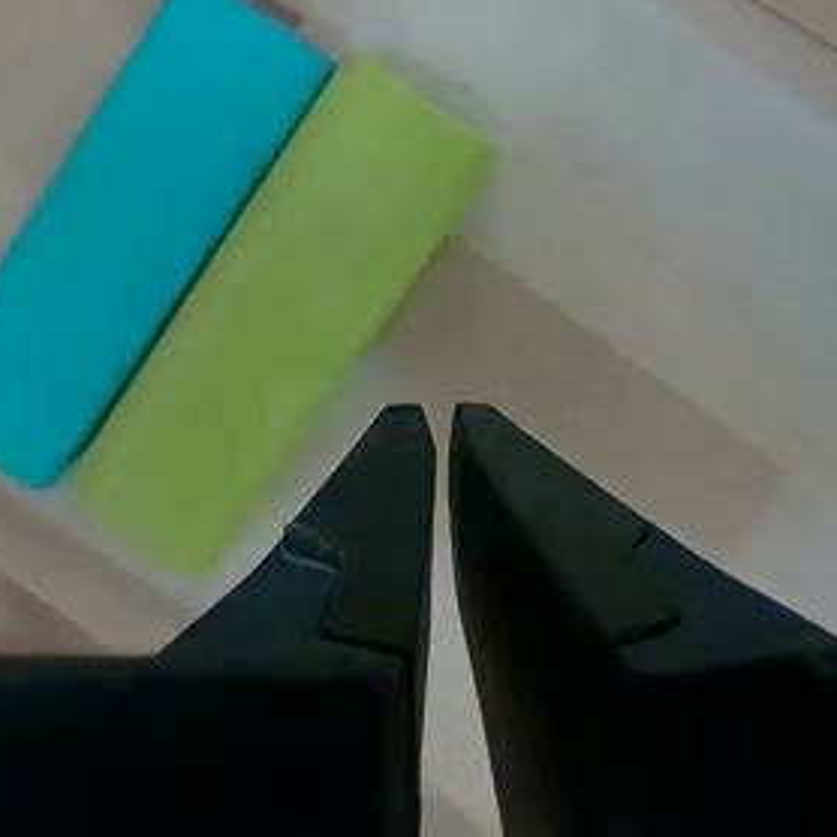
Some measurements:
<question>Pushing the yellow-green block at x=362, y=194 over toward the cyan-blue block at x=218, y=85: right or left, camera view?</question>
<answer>Left</answer>
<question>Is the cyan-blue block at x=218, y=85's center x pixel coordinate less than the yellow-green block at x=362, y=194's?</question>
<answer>Yes</answer>
